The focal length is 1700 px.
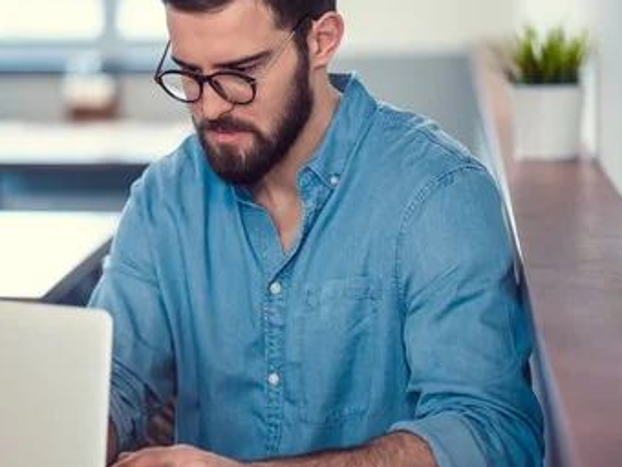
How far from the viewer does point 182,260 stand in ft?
7.56

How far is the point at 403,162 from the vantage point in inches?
88.0

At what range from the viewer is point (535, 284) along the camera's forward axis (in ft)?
6.76

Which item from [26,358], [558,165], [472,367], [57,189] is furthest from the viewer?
[57,189]

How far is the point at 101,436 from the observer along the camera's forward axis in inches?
65.2

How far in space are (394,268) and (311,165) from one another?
0.61ft

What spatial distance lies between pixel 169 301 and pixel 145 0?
5.72m

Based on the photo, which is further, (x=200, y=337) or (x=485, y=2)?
(x=485, y=2)

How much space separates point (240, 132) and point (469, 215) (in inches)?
12.3

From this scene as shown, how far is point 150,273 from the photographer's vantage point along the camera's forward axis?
2320 millimetres

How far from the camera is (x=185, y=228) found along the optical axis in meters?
2.30

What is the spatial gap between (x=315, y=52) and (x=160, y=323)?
42 centimetres

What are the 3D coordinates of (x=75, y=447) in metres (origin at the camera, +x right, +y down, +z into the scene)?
(-0.23, 0.21, 1.67)

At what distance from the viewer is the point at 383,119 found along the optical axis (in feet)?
7.62

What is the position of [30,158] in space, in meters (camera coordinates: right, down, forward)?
(-0.95, -0.25, 5.71)

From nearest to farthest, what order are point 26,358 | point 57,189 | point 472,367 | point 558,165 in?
point 26,358, point 472,367, point 558,165, point 57,189

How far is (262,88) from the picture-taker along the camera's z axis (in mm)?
2196

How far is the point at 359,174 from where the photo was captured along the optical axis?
2.25 meters

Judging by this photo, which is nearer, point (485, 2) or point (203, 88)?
point (203, 88)

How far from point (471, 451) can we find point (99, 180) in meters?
5.89

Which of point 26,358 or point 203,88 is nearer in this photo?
point 26,358

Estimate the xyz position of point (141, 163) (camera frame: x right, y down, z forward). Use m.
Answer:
(-0.56, -0.23, 5.57)

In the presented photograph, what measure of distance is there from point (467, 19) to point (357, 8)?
497mm
